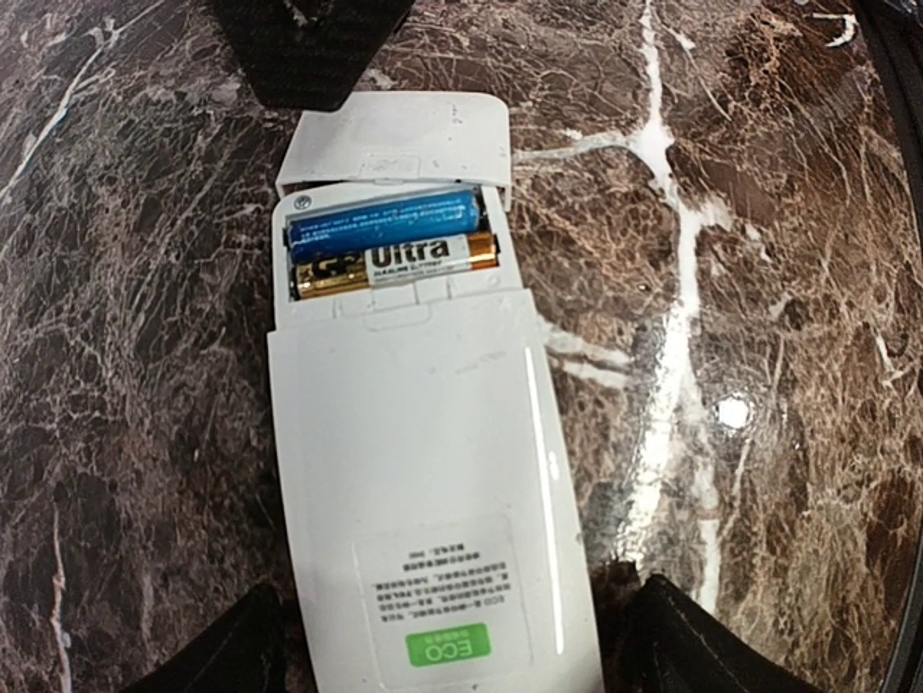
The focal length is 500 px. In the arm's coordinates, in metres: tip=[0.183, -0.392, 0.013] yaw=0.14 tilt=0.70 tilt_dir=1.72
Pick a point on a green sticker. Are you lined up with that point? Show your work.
Green sticker: pixel (459, 643)
Where the gripper would land if lowered straight down: (461, 610)
Gap right in the image ≈ 0.000 m
Gap up in the image ≈ -0.003 m
Image right, in the arm's axes = (cos(yaw), sin(yaw)) = (cos(0.14), sin(0.14)) = (0.990, 0.140)
Image up, in the arm's axes = (-sin(yaw), cos(yaw)) = (-0.140, 0.990)
Move = gap right * image right + gap up * image up = 0.000 * (0.990, 0.140) + (-0.003) * (-0.140, 0.990) = (0.000, -0.003) m
Goal = tip + move = (0.183, -0.392) + (0.000, -0.003) = (0.183, -0.395) m
Length of the move = sqrt(0.000^2 + (-0.003)^2) = 0.003 m
Lined up (within 0.02 m)? 0.003 < 0.02, so yes
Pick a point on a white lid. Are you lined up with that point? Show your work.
White lid: pixel (385, 136)
Where the gripper would land if lowered straight down: (461, 610)
Gap right in the image ≈ -0.016 m
Gap up in the image ≈ 0.106 m
Image right, in the arm's axes = (cos(yaw), sin(yaw)) = (cos(0.14), sin(0.14)) = (0.990, 0.140)
Image up, in the arm's axes = (-sin(yaw), cos(yaw)) = (-0.140, 0.990)
Move = gap right * image right + gap up * image up = -0.016 * (0.990, 0.140) + 0.106 * (-0.140, 0.990) = (-0.031, 0.103) m
Goal = tip + move = (0.183, -0.392) + (-0.031, 0.103) = (0.152, -0.289) m
Length of the move = sqrt((-0.031)^2 + 0.103^2) = 0.108 m
Lined up (within 0.02 m)? 0.108 >= 0.02, so no
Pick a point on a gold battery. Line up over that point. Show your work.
Gold battery: pixel (421, 259)
Where the gripper would land if lowered straight down: (461, 610)
Gap right in the image ≈ -0.007 m
Gap up in the image ≈ 0.072 m
Image right, in the arm's axes = (cos(yaw), sin(yaw)) = (cos(0.14), sin(0.14)) = (0.990, 0.140)
Image up, in the arm's axes = (-sin(yaw), cos(yaw)) = (-0.140, 0.990)
Move = gap right * image right + gap up * image up = -0.007 * (0.990, 0.140) + 0.072 * (-0.140, 0.990) = (-0.017, 0.070) m
Goal = tip + move = (0.183, -0.392) + (-0.017, 0.070) = (0.166, -0.322) m
Length of the move = sqrt((-0.017)^2 + 0.070^2) = 0.072 m
Lined up already (within 0.02 m)? 0.072 >= 0.02, so no
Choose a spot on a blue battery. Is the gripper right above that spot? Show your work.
Blue battery: pixel (380, 224)
Where the gripper would land if lowered straight down: (461, 610)
Gap right in the image ≈ -0.016 m
Gap up in the image ≈ 0.080 m
Image right, in the arm's axes = (cos(yaw), sin(yaw)) = (cos(0.14), sin(0.14)) = (0.990, 0.140)
Image up, in the arm's axes = (-sin(yaw), cos(yaw)) = (-0.140, 0.990)
Move = gap right * image right + gap up * image up = -0.016 * (0.990, 0.140) + 0.080 * (-0.140, 0.990) = (-0.027, 0.077) m
Goal = tip + move = (0.183, -0.392) + (-0.027, 0.077) = (0.156, -0.315) m
Length of the move = sqrt((-0.027)^2 + 0.077^2) = 0.082 m
Lined up (within 0.02 m)? 0.082 >= 0.02, so no
